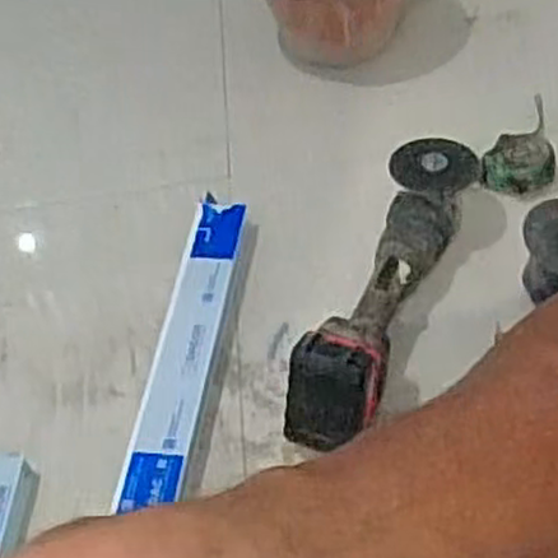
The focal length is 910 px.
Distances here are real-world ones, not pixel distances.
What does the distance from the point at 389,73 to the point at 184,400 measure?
1.859 feet

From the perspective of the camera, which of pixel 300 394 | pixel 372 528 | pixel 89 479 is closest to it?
pixel 372 528

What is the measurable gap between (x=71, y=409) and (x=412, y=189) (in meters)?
0.44

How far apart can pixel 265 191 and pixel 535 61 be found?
0.42m

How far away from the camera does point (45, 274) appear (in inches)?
44.65

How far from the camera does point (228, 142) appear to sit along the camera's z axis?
1209 mm

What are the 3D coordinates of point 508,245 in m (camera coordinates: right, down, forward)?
(0.266, -0.039, 1.044)

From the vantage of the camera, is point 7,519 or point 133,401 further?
point 133,401

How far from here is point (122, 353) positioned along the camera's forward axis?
1018 millimetres

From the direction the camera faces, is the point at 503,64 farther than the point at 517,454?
Yes

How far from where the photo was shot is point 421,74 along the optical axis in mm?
1235

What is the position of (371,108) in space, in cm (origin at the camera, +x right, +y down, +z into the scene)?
(12.7, -23.3, 123.1)

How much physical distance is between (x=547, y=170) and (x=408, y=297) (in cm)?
26.1

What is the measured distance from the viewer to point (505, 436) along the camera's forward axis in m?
0.34

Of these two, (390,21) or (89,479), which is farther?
(390,21)

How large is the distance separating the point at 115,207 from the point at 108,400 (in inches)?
12.19

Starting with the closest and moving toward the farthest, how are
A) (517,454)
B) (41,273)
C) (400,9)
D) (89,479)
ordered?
(517,454) → (89,479) → (41,273) → (400,9)

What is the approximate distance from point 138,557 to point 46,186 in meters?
0.98

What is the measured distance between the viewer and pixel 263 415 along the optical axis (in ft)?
3.08

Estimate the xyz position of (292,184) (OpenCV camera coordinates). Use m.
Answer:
(0.018, -0.129, 1.226)

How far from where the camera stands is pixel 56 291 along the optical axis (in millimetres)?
1143

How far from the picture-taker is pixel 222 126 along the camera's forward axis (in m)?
1.21

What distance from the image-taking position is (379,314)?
93.7 cm
